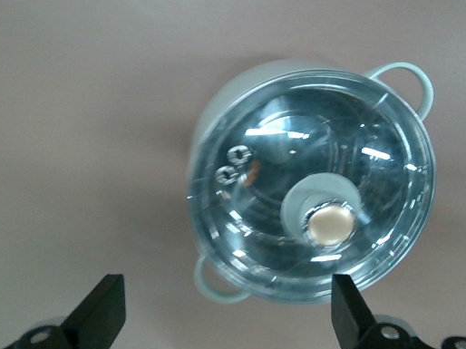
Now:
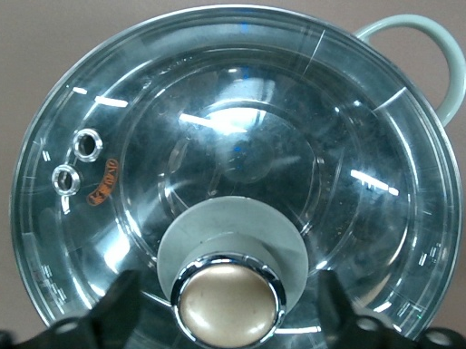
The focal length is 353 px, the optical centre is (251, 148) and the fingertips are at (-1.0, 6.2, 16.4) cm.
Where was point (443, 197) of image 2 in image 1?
[424, 159]
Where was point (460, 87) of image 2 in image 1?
[429, 99]
